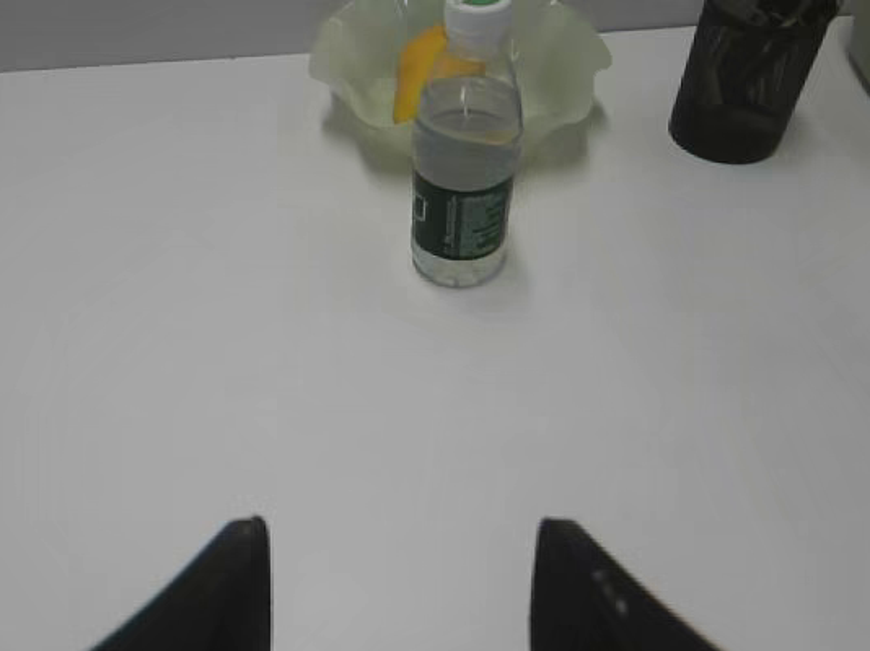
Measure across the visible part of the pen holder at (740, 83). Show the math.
True span ~ 7.4 cm
Opposite edges: (689, 55), (800, 89)
Apparent span = sqrt((800 - 689)**2 + (89 - 55)**2) = 116 px
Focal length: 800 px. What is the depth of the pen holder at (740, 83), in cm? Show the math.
Depth = focal length * true span / apparent span = 800 * 7.4 / 116 = 51.0 cm
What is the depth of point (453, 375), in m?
0.45
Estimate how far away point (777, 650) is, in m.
0.35
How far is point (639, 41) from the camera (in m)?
0.68
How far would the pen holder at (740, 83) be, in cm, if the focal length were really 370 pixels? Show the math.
Depth = focal length * true span / apparent span = 370 * 7.4 / 116 = 23.6 cm
